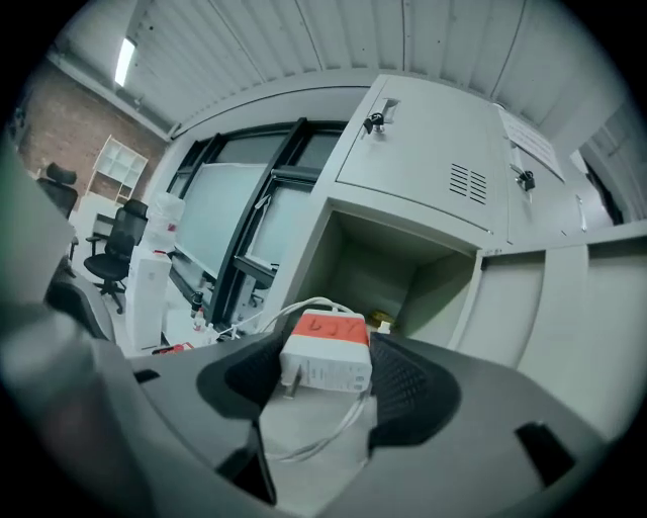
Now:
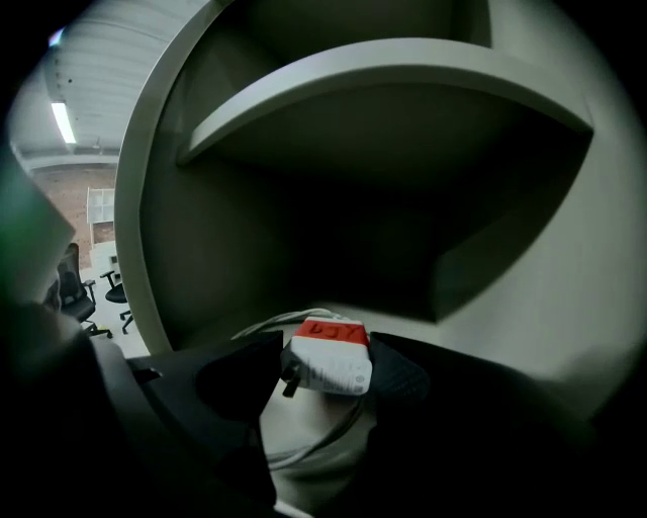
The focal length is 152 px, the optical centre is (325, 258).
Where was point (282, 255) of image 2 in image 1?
hidden
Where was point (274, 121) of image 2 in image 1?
moved
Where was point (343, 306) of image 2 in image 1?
hidden
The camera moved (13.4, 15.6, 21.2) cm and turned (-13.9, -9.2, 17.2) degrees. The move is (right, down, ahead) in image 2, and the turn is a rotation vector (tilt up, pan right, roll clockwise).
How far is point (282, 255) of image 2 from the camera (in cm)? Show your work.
Match in image 1: hidden, so can't triangulate
Depth by eye ≈ 27.7 cm
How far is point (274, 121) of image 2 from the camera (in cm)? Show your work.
Match in image 1: it moved, so can't triangulate
Depth by eye ≈ 7.4 cm
